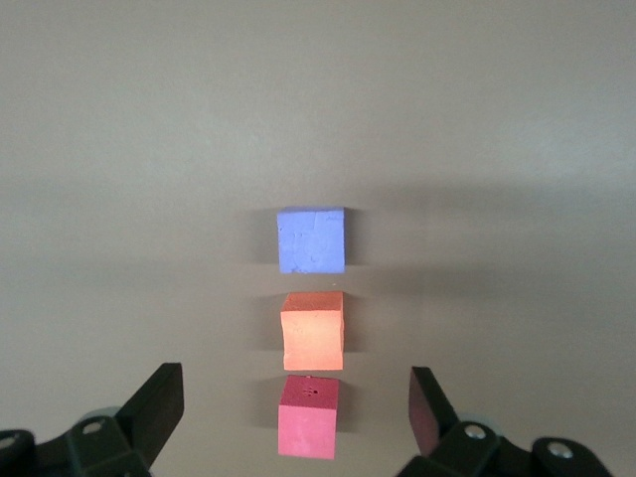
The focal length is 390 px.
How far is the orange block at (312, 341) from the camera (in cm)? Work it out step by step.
Actual size ≈ 8.0 cm
Endpoints: (312, 292), (312, 369)
Size in pixels = 369 − 292 = 77 px
Depth = focal length × actual size / size in pixels = 390 × 8.0 / 77 = 40.5 cm
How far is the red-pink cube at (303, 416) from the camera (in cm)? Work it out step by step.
Actual size ≈ 6.0 cm
Endpoints: (278, 415), (335, 418)
Size in pixels = √((335 − 278)² + (418 − 415)²) = 57 px
Depth = focal length × actual size / size in pixels = 390 × 6.0 / 57 = 41.1 cm
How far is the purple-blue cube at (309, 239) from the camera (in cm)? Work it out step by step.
Actual size ≈ 6.1 cm
Endpoints: (278, 239), (344, 239)
Size in pixels = 344 − 278 = 66 px
Depth = focal length × actual size / size in pixels = 390 × 6.1 / 66 = 36.0 cm
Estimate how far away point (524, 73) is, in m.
0.38
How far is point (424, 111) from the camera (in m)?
0.39
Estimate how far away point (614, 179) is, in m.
0.39
